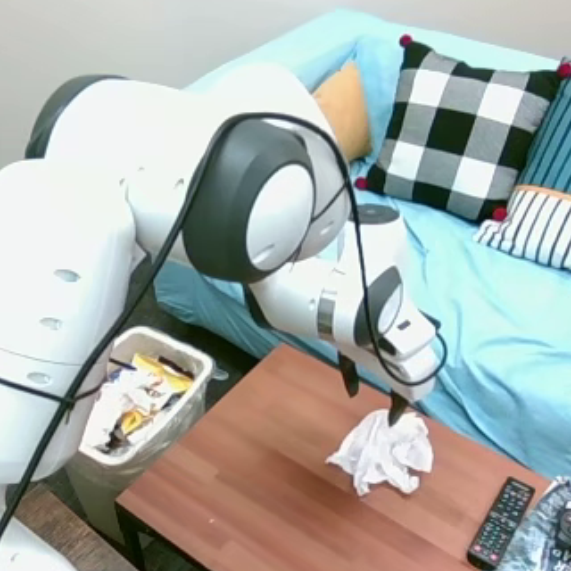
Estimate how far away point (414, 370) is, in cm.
90.5
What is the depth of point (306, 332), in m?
0.845
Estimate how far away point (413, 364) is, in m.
0.903
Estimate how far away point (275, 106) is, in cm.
51.6
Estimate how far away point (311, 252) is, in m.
0.638
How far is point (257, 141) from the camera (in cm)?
42.7
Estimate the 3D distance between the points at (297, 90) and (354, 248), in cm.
31.2
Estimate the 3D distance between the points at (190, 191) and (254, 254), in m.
0.057
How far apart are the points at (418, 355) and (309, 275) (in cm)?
19.7
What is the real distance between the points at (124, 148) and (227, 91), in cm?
12.0
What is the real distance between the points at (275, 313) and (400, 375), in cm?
21.1
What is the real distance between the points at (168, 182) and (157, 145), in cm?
2.7
